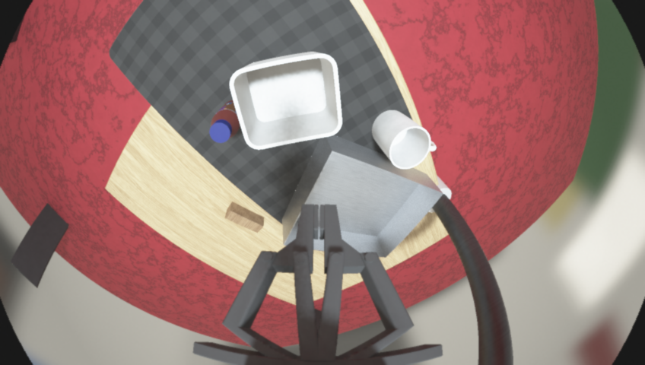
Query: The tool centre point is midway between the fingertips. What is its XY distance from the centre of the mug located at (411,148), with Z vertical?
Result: 19.7 centimeters.
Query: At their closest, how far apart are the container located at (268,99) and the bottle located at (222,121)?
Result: 1.2 centimeters.
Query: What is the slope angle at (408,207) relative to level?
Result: 90 degrees.
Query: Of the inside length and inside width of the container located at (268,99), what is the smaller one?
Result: 10.1 centimeters.
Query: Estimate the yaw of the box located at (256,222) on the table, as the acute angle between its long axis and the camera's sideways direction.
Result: 42 degrees.
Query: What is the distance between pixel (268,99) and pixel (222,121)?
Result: 10.1 centimeters.
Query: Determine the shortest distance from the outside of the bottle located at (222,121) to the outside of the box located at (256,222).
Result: 18.3 centimeters.
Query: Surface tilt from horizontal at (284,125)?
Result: 90 degrees.
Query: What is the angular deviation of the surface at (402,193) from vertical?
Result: 90 degrees.
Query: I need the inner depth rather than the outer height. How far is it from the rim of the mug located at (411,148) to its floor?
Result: 8.0 centimeters.
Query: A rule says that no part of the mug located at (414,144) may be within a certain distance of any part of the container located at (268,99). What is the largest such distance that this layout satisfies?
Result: 9.6 centimeters.
